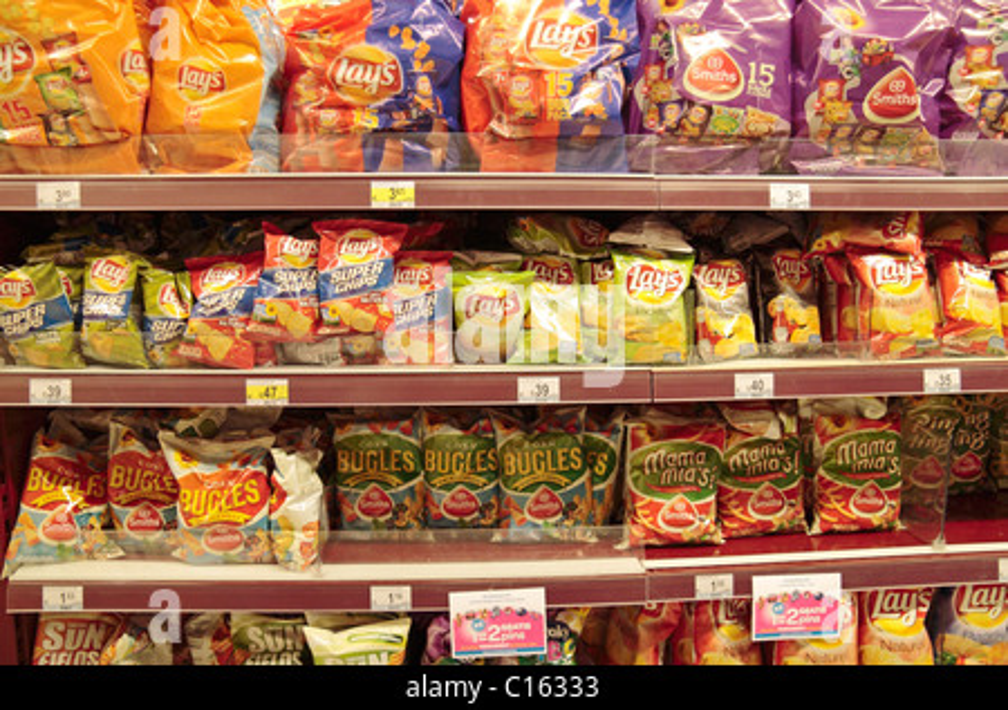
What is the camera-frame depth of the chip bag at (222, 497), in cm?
167.3
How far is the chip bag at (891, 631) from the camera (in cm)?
180.5
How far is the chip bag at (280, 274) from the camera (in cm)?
161.7
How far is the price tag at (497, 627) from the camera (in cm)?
163.1
